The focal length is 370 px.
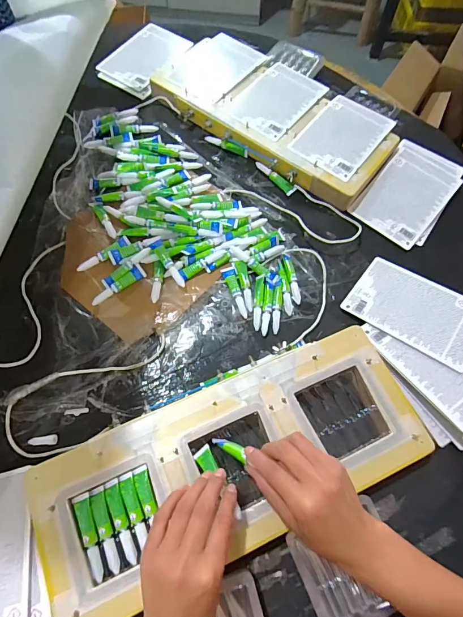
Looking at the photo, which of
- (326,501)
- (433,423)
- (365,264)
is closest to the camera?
(326,501)

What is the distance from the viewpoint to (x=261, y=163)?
24.30 inches

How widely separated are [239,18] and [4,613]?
104.00 inches

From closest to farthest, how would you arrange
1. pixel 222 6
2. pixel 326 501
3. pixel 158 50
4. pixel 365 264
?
1. pixel 326 501
2. pixel 365 264
3. pixel 158 50
4. pixel 222 6

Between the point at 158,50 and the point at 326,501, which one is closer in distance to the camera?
the point at 326,501

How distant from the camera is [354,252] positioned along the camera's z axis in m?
0.556

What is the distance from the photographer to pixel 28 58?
0.438 m

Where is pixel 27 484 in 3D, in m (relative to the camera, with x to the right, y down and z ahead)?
(-0.218, 0.188, 0.391)

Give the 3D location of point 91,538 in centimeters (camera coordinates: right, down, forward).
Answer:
(-14.3, 23.4, 37.3)

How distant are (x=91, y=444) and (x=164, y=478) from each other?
8.9 cm

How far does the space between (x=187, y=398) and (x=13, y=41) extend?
470 millimetres

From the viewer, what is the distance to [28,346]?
0.481 metres

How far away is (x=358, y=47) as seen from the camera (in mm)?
2029

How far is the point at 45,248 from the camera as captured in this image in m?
0.548

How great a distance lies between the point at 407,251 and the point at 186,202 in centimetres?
35.2

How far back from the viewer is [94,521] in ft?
1.245

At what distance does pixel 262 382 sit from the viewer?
443 mm

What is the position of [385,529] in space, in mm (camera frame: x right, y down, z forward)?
(142, 203, 336)

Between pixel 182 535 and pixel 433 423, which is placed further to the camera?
pixel 433 423

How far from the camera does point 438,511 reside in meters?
0.427

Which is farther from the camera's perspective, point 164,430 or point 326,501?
point 164,430

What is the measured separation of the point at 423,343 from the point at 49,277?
52.2cm

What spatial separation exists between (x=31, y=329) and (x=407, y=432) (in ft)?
1.612
